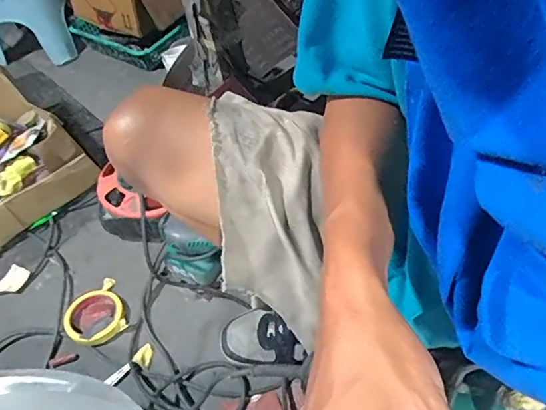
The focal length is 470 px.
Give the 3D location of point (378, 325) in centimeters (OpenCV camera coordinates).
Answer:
(5.4, 6.1, 23.8)

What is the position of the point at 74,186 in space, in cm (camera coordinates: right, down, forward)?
(-40.2, -3.8, 94.9)

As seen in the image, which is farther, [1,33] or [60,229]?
[1,33]

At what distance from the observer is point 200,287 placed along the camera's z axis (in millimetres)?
802

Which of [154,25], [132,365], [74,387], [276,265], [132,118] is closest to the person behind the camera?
[132,118]

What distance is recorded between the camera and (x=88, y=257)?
2.972ft

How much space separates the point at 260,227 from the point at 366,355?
0.828 feet

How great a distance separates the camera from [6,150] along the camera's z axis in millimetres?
1061

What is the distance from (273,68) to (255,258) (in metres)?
0.54

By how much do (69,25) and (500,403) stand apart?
53.07 inches

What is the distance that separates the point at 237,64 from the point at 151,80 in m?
0.63

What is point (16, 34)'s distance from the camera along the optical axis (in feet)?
4.32

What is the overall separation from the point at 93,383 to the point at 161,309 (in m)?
0.24

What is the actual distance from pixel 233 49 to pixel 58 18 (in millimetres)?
826

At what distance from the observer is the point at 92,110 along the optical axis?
4.023 ft

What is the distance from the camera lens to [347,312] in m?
0.25

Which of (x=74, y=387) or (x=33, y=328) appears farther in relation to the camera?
(x=33, y=328)

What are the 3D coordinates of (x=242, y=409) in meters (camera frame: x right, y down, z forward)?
(-0.046, 0.304, 0.698)

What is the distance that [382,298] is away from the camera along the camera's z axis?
0.25 m

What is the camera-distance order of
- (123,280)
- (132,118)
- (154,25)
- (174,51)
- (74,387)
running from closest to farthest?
(132,118), (74,387), (123,280), (174,51), (154,25)

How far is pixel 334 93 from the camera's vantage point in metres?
0.37

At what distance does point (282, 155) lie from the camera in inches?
17.53

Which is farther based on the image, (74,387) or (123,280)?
(123,280)
